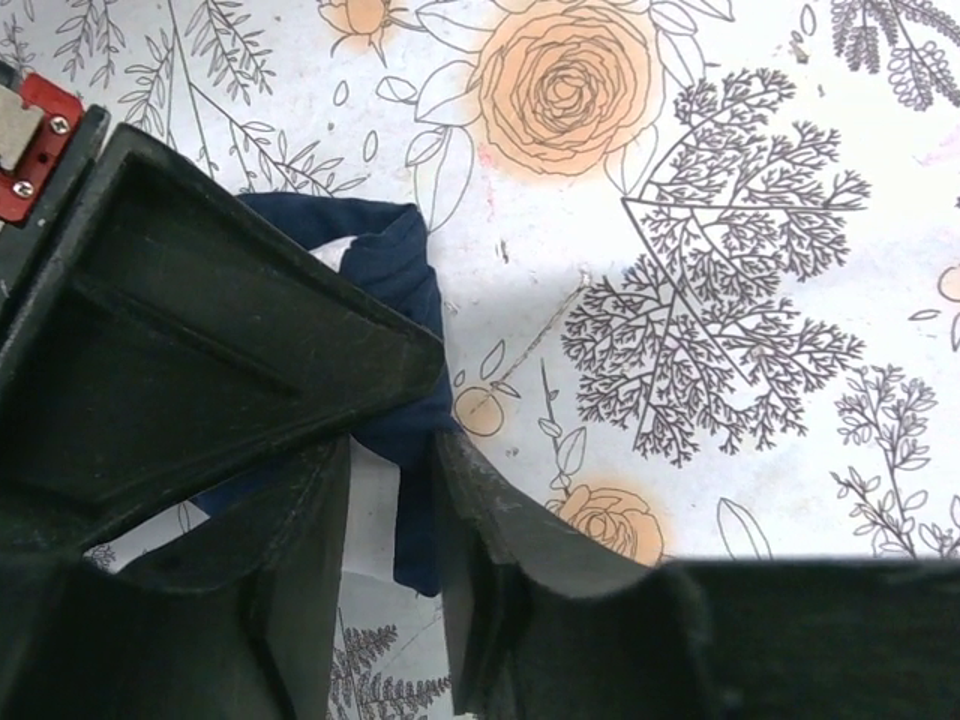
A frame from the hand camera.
Along the approach vector, what's the offset from the TCP to the navy fabric at (386, 266)? No need to be exact.
approx. 0.03 m
aim check on the navy fabric at (386, 266), tolerance 0.05 m
Yes or no?
yes
